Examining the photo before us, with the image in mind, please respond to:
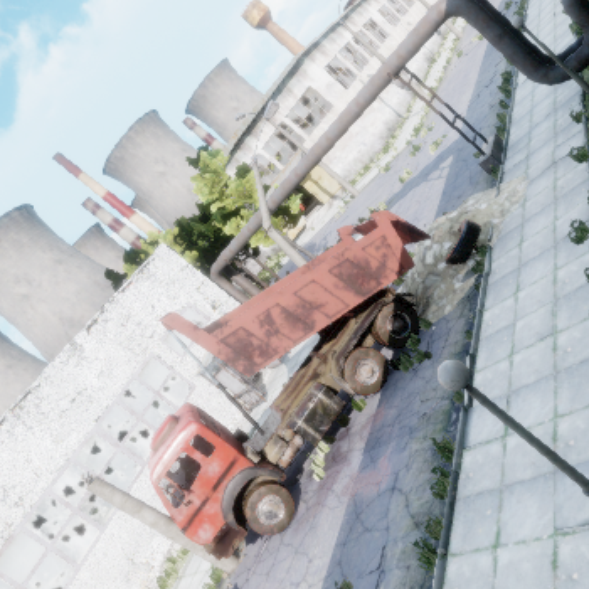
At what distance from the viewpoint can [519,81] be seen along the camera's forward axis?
2392 centimetres

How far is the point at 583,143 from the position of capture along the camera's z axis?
14.3 m

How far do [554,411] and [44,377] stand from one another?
698 inches

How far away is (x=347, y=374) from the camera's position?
14692mm

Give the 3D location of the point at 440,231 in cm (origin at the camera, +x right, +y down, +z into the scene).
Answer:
(444, -197, 1648)

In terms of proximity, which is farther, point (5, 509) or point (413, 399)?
point (5, 509)

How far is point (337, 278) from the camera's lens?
570 inches

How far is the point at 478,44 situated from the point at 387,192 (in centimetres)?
1741

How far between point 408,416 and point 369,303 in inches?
148

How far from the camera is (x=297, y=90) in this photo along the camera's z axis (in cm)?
4272

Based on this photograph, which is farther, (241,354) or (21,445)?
(21,445)

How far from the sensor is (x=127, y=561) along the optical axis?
1907cm

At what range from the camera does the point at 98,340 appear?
72.8 feet

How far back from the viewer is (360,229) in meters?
17.5

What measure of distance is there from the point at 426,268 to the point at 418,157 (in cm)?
1647

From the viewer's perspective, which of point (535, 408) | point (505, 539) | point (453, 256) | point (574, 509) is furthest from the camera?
point (453, 256)

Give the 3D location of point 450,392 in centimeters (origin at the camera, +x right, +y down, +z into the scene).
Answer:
(339, 211, 1201)

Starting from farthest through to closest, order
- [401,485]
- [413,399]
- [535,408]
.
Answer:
[413,399]
[401,485]
[535,408]

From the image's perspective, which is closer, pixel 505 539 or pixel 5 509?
pixel 505 539

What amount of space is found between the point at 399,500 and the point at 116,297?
54.1 ft

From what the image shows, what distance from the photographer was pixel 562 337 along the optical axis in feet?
33.3

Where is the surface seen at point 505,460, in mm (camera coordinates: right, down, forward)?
(3543, 2753, 9337)

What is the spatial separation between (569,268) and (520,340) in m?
1.89
